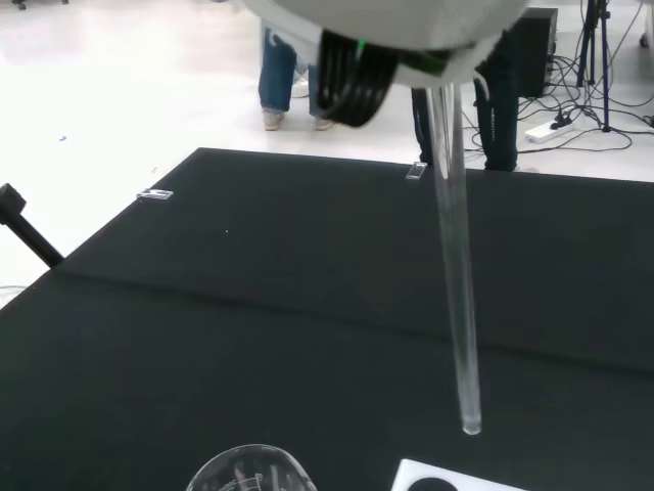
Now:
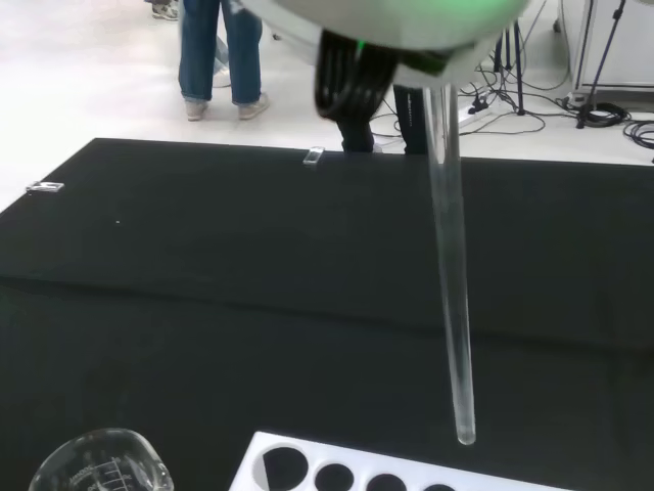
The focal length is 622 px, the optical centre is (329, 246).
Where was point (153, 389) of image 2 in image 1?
[273, 401]
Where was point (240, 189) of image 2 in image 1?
[344, 203]
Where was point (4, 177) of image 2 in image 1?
[92, 180]
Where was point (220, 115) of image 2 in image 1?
[296, 125]
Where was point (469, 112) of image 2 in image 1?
[551, 127]
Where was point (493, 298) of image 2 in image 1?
[623, 328]
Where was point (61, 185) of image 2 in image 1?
[171, 193]
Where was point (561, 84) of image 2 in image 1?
[649, 100]
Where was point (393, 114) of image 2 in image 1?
[472, 127]
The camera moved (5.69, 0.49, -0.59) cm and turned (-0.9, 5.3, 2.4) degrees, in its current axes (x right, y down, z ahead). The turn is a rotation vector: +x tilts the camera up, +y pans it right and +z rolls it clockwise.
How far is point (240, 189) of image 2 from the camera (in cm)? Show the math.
Match in image 1: (344, 203)
Lens distortion: small
Corrected for the turn = (344, 203) rotated by (0.9, -5.3, -2.4) degrees = (284, 194)
Parallax in x = 284 − 240 = 44 px
Pixels from centre = 284 − 329 = -45 px
Depth = (focal length × move right − pixels from centre × move ahead) ÷ parallax = (622 × 5.69 − (-45) × (-0.59)) ÷ 44 = (3539.18 − 26.55) ÷ 44 = 3512.63 ÷ 44 = 79.8 cm
